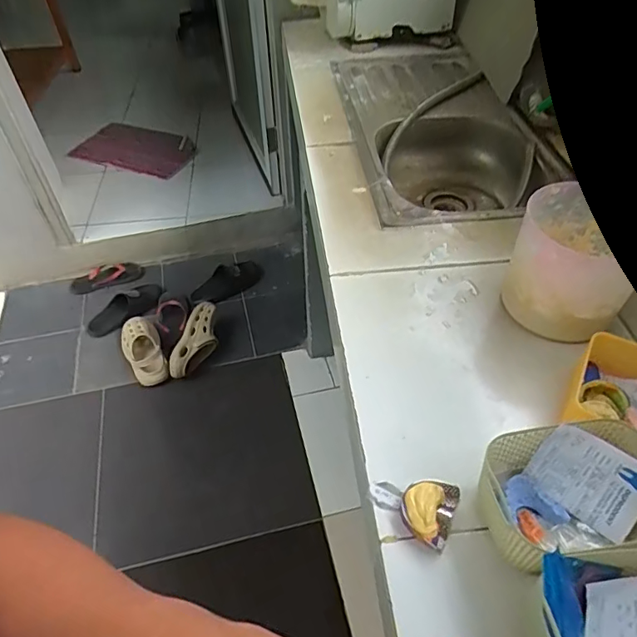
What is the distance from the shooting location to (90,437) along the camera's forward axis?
1.626 metres

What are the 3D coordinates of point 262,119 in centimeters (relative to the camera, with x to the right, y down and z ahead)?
(-22.6, -80.2, 203.8)

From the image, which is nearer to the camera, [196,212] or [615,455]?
[615,455]

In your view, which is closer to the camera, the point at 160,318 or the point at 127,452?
the point at 127,452

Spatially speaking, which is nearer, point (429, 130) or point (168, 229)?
point (429, 130)

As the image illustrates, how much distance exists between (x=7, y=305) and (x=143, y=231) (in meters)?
0.598

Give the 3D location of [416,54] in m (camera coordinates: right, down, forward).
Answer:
(0.274, -0.741, 1.420)

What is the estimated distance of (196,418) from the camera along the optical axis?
5.473 ft

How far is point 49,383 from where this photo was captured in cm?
169.2

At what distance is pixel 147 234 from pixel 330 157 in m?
1.285

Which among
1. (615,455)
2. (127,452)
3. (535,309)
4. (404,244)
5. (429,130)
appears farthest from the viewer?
(127,452)

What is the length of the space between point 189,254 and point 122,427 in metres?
0.802

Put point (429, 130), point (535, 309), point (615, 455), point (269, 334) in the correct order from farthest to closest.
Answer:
point (269, 334) → point (429, 130) → point (535, 309) → point (615, 455)

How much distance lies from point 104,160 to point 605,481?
101.38 inches

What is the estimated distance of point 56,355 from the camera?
1783 millimetres

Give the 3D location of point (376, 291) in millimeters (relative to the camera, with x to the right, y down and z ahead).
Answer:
(87, -41, 764)

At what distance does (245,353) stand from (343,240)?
3.360 feet

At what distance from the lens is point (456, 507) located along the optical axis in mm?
538

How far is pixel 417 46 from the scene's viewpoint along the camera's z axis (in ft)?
4.656

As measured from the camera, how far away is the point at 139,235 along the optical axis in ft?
6.858

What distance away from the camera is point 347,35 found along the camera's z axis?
1.374 m

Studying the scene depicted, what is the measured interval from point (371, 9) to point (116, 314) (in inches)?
51.63

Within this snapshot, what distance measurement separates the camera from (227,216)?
7.071 feet
